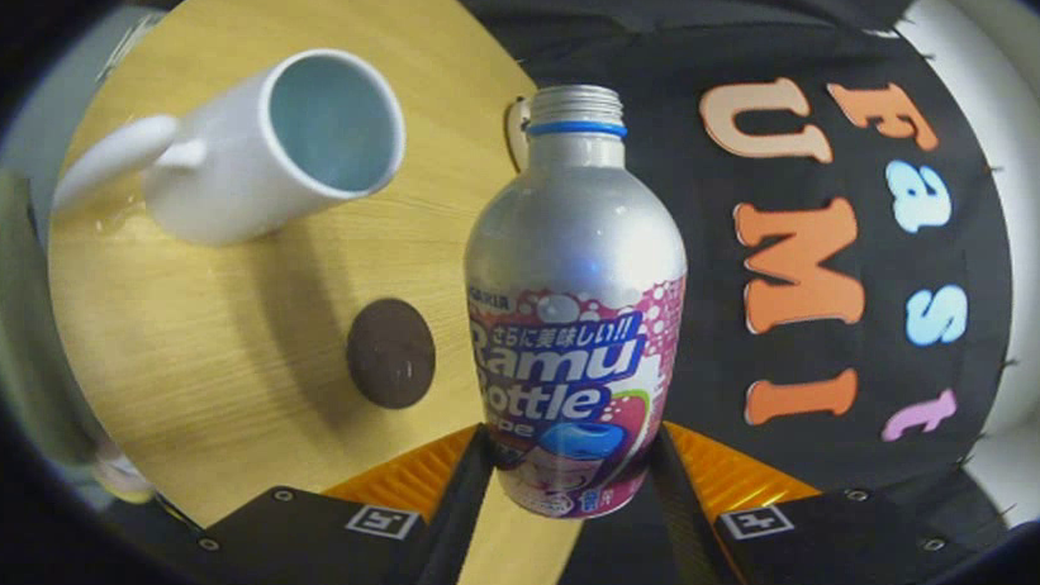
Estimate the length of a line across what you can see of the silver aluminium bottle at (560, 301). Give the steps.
True span: about 5.7 cm
Edges: (468, 301), (682, 301)
Apparent span = 682 - 468 = 214 px
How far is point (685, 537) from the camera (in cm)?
8.1
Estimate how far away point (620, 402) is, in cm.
10.6
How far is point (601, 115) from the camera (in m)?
0.10
